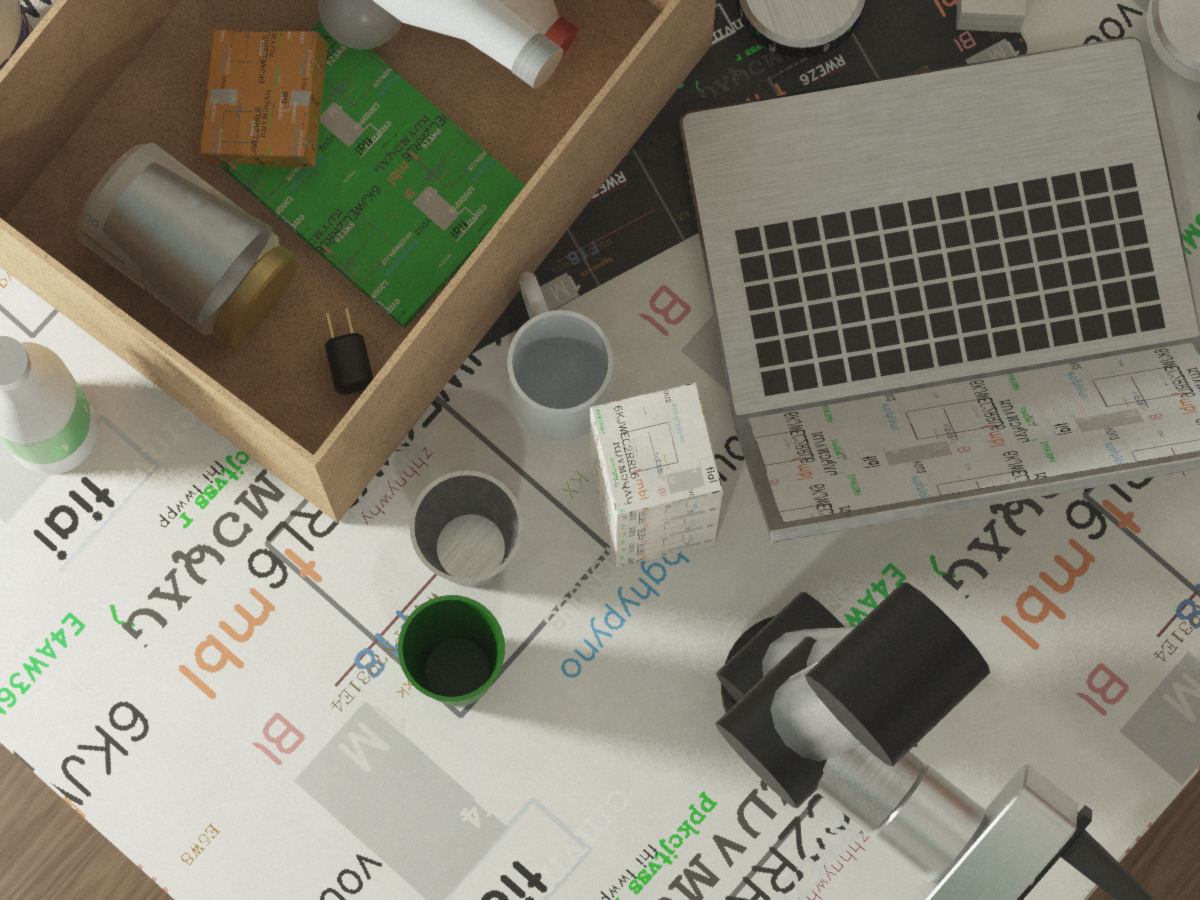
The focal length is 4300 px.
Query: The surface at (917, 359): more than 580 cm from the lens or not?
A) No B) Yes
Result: A) No
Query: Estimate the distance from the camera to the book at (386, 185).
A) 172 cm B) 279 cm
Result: B) 279 cm
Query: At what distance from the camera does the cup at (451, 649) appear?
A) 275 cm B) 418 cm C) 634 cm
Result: A) 275 cm
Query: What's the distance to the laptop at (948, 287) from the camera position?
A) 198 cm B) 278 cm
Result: B) 278 cm
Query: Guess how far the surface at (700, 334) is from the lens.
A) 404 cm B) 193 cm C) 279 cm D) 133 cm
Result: C) 279 cm
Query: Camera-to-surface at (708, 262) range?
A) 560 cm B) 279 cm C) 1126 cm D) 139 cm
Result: B) 279 cm
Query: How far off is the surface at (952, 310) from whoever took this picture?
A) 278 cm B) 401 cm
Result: A) 278 cm
